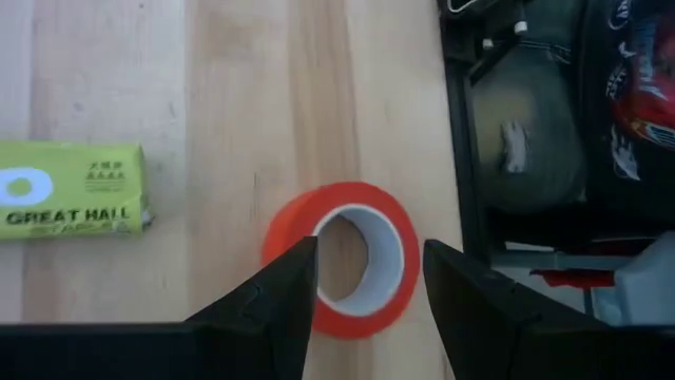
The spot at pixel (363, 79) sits 6 inches from the camera.
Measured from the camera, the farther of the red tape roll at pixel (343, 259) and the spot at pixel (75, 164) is the red tape roll at pixel (343, 259).
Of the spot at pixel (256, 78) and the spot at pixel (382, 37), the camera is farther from the spot at pixel (382, 37).
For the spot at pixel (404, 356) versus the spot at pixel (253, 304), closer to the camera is the spot at pixel (253, 304).
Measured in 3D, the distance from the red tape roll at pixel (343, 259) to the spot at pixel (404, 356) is 2 inches.
